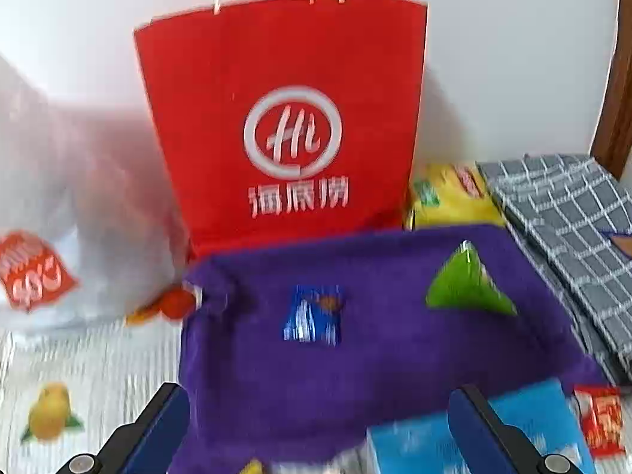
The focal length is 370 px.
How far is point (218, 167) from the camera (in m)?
0.30
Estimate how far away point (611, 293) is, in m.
0.32
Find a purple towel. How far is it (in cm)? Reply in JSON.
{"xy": [270, 398], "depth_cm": 29.3}
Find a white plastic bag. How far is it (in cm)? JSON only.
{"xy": [38, 228], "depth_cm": 23.3}
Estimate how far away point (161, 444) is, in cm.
8.8
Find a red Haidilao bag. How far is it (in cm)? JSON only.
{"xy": [283, 103], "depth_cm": 27.1}
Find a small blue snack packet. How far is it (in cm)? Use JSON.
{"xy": [313, 317], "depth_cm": 33.2}
